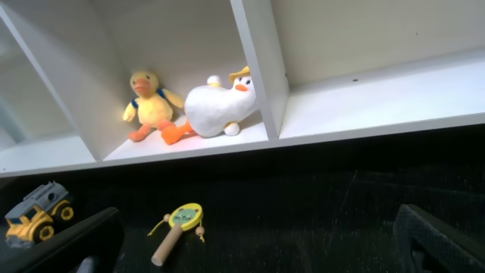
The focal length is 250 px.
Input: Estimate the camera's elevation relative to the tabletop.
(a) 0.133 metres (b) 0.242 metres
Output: b
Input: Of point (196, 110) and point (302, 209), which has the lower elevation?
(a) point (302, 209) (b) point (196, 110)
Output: a
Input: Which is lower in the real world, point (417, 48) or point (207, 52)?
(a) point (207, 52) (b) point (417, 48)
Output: b
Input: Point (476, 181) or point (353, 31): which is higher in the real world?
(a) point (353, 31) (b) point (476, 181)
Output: a
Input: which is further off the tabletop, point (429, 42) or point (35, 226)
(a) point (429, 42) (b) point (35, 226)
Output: a
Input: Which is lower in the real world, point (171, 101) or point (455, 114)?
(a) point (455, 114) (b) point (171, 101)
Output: a
